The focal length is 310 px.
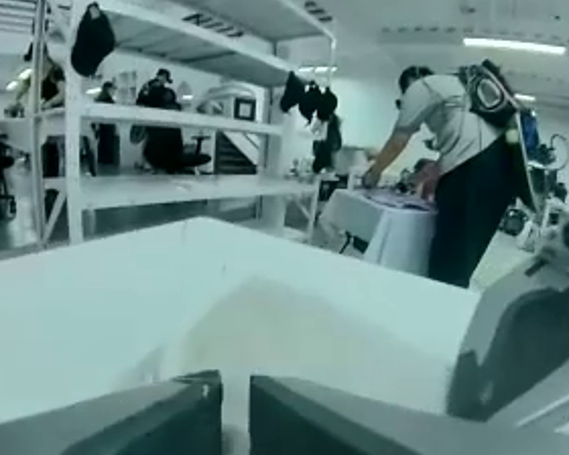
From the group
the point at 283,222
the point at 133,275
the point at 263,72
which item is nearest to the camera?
the point at 133,275

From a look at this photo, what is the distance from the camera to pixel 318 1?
3.111 meters

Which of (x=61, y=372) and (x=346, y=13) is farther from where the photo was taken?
(x=346, y=13)

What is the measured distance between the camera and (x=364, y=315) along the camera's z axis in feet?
1.075

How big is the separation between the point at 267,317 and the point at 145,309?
121mm

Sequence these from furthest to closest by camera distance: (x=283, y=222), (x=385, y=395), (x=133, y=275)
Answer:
(x=283, y=222)
(x=133, y=275)
(x=385, y=395)

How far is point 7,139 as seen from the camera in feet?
5.177

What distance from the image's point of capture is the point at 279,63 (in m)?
1.798

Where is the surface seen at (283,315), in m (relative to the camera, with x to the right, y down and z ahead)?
(0.000, 0.090, 0.307)

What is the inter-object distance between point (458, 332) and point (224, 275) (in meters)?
0.279

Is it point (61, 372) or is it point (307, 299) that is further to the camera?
point (307, 299)

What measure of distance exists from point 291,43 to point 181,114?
68.74 inches

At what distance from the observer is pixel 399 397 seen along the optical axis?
0.214m

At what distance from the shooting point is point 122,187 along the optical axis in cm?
134.7

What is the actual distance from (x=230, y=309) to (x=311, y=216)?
7.771ft

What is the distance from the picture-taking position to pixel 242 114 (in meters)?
1.868

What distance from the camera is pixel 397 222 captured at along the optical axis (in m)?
1.525

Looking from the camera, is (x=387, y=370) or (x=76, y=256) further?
(x=76, y=256)

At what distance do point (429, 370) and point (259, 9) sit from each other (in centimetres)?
224.8

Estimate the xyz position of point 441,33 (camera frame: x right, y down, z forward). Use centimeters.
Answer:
(231.8, -272.4, 383.0)

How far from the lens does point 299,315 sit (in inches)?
12.21

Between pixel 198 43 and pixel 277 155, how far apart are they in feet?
4.631

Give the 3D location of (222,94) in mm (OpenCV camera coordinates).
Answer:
(-358, -813, 1748)
